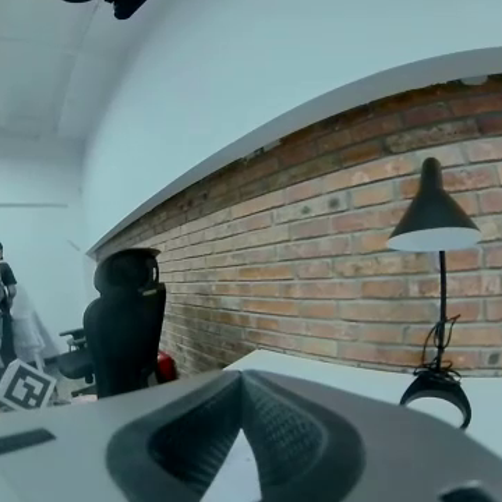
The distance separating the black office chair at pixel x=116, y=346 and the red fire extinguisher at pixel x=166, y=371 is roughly 68.1 centimeters.
